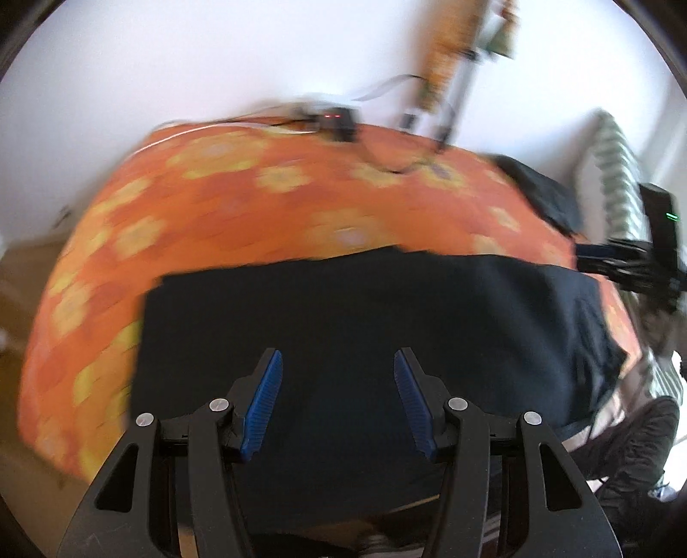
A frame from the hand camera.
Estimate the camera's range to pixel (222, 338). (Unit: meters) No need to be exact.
0.20 meters
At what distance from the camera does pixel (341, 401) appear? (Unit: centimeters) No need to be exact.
19 centimeters
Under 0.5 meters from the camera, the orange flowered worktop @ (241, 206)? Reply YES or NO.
YES
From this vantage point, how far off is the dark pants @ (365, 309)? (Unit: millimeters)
242 millimeters
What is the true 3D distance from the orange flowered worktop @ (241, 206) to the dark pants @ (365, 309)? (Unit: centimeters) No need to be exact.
20 centimeters
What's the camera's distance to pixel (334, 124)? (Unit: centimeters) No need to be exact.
40 centimeters
